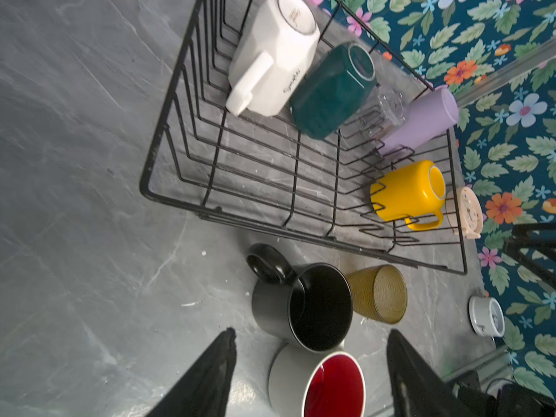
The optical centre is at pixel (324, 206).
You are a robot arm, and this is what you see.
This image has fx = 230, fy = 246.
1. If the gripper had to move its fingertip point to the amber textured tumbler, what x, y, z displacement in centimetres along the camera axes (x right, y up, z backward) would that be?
10.7, -5.2, -24.8
